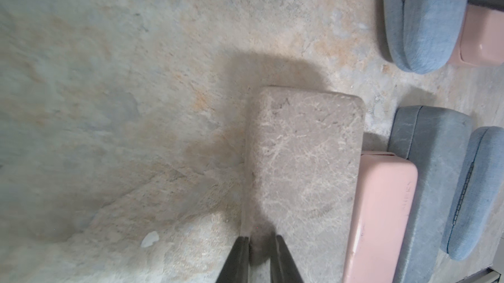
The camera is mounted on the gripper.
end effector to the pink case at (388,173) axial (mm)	36
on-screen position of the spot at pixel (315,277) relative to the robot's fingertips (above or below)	below
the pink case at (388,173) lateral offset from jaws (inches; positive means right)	3.3
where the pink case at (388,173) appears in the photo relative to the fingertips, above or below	above
